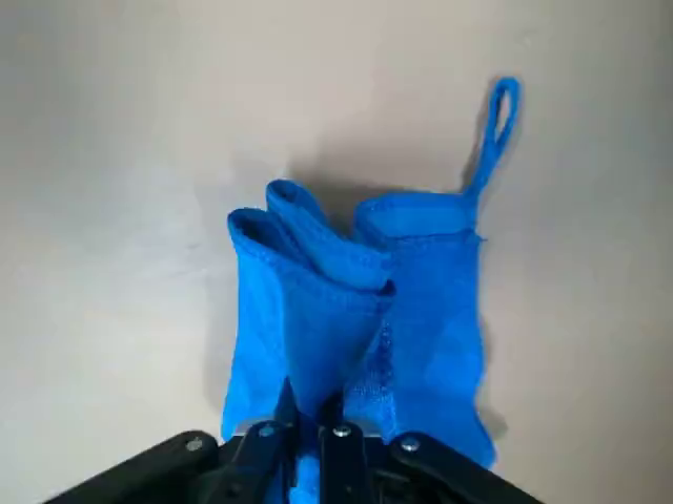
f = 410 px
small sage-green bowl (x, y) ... Not in this picture.
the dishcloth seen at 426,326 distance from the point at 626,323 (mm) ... 95
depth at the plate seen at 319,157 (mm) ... No plate in view.
